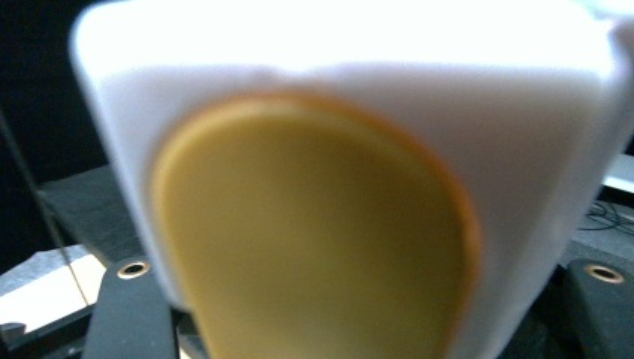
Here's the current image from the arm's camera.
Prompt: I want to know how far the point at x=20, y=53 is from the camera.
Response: 91.8 cm

